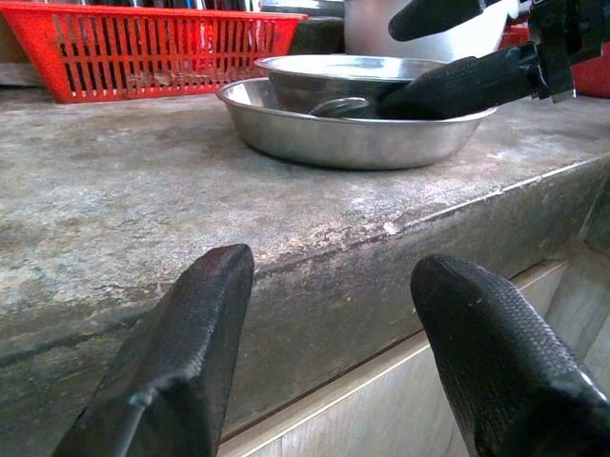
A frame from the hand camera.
Operator: If you stretched a string from the spot at (x=201, y=254) straight to the spot at (x=512, y=219), how long would it be? Use cm. Return JSON.
Robot: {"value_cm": 18.0}
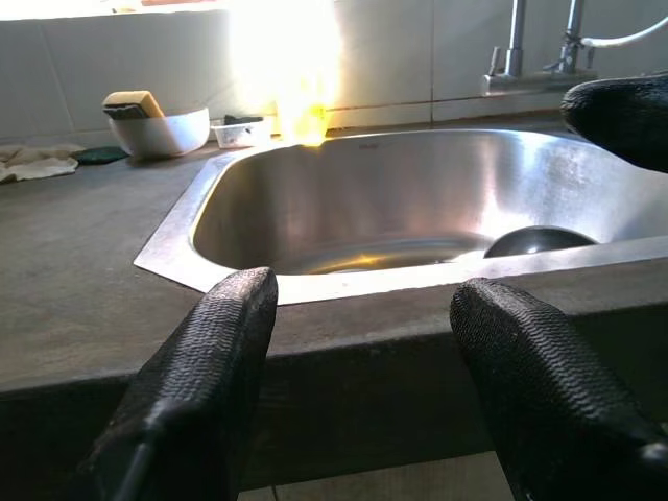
Operator: If you stretched a string from the spot at (x=30, y=483) straight to the spot at (x=645, y=145), how long would it be? Use cm. Return JSON.
Robot: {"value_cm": 27.9}
